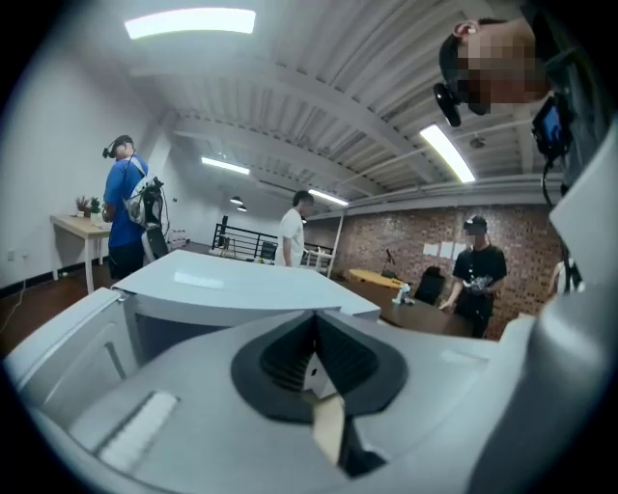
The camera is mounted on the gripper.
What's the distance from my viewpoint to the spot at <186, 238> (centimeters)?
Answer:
About 388 cm
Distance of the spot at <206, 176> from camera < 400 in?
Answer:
Yep
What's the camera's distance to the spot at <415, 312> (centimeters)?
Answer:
About 85 cm
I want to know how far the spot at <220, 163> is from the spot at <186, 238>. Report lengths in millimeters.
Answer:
About 2834 mm
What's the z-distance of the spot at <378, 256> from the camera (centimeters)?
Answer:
About 359 cm
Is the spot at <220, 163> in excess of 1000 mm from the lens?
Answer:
Yep
